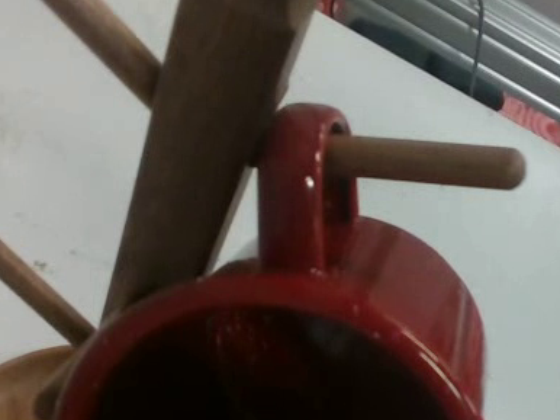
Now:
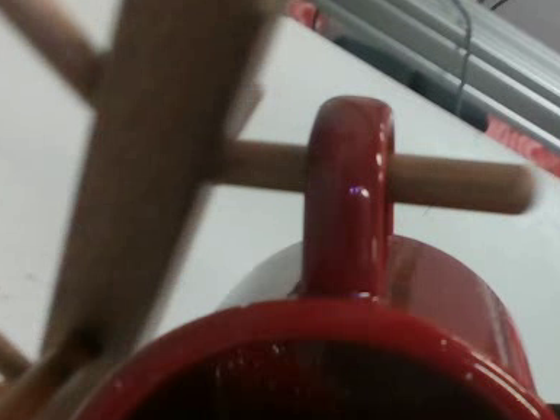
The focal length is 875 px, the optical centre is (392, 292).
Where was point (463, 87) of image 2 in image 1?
[477, 66]
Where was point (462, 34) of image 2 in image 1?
[474, 14]
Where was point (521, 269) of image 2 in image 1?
[533, 241]
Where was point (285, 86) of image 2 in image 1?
[304, 71]
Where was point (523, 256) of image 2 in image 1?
[534, 228]
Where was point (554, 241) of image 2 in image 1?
out of view
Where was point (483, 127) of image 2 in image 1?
[496, 105]
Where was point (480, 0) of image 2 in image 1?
out of view
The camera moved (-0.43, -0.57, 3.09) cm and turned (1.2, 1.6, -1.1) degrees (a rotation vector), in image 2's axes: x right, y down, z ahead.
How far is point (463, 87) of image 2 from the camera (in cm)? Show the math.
Same point in image 1: (477, 66)
Lens distortion: small
Corrected for the turn = (477, 66) rotated by (-1.2, -1.6, 1.1) degrees = (456, 87)
Disparity in x = 456 - 463 = -7 px, too small to triangulate
Depth ≈ 81.2 cm
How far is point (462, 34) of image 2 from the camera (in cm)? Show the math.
Same point in image 1: (474, 14)
Lens distortion: small
Corrected for the turn = (474, 14) rotated by (-1.2, -1.6, 1.1) degrees = (454, 36)
Disparity in x = 454 - 462 = -8 px, too small to triangulate
Depth ≈ 78.0 cm
